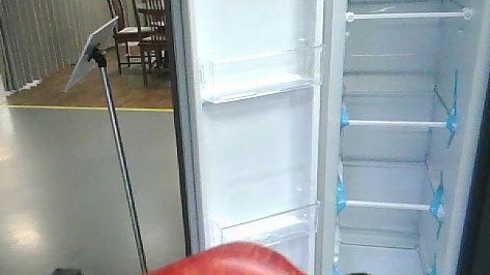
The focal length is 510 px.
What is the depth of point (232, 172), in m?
1.199
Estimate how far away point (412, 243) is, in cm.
187.2
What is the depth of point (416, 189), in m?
1.833
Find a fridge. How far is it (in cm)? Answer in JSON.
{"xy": [335, 64], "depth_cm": 122.1}
